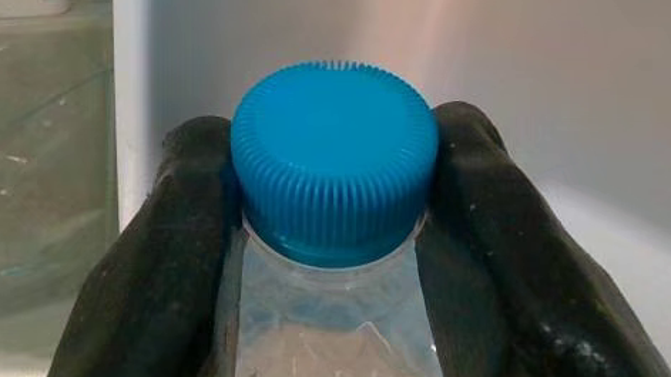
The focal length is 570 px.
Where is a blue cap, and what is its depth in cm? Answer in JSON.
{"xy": [334, 138], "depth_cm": 7.9}
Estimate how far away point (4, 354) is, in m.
0.352
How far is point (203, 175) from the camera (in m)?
0.074
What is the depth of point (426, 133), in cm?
8.1
